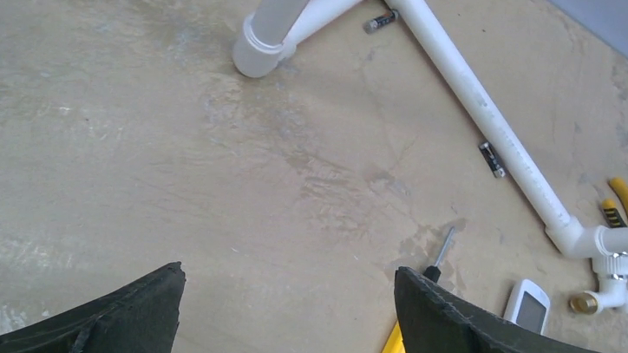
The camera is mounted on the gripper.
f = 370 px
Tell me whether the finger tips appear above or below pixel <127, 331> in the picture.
Above.
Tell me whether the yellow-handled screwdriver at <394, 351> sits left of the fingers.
No.
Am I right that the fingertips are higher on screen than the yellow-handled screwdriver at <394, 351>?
Yes.
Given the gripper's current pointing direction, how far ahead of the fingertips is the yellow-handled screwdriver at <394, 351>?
About 35 mm.
